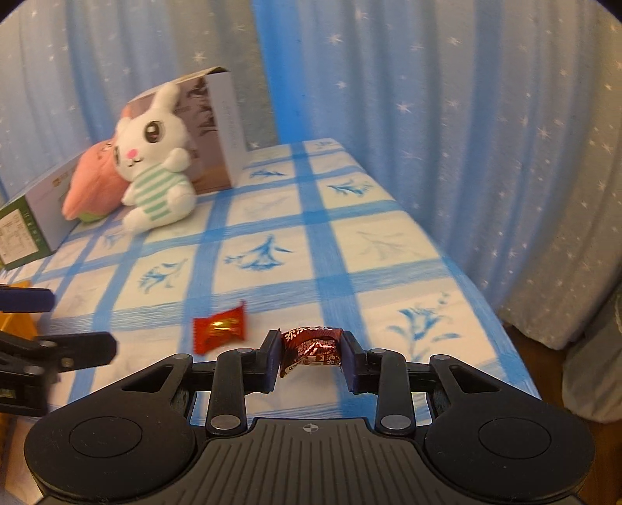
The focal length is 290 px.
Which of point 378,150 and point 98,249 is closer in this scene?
point 98,249

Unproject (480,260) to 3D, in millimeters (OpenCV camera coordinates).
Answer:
(490, -24, 737)

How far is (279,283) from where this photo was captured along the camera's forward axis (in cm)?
25.0

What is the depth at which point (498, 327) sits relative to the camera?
7.29 inches

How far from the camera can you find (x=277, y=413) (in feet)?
0.544

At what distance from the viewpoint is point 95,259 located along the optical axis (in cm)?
32.8

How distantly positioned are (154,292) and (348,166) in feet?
1.061

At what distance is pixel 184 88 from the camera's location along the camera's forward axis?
1.022 ft

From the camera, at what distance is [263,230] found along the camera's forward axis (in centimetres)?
31.5

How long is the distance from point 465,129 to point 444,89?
0.089m

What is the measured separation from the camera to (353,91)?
19.54 inches

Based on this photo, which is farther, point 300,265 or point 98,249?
point 98,249

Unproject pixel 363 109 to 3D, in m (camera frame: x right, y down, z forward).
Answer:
(0.107, -0.319, 0.514)

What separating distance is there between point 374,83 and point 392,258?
40.5 centimetres

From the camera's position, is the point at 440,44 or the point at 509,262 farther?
the point at 509,262

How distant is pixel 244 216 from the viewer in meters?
0.344

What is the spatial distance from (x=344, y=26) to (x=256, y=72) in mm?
196
